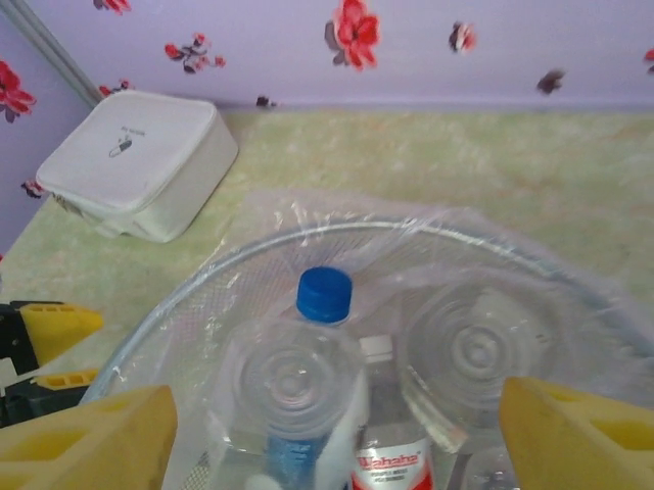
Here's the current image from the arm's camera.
### The bin at 204,296 — depth?
20.7 centimeters

### Tell me the distance from the camera to the surface at 598,17.
49.1 centimeters

### Who is nearer to the camera, the surface at 154,52 or the surface at 226,305?
the surface at 226,305

### Depth of the surface at 491,137 from the viewer?
57.3 centimeters

### Camera-to-surface at 190,200 range?
59.8 centimeters

### Camera distance of the surface at 323,157?
62.7 centimeters

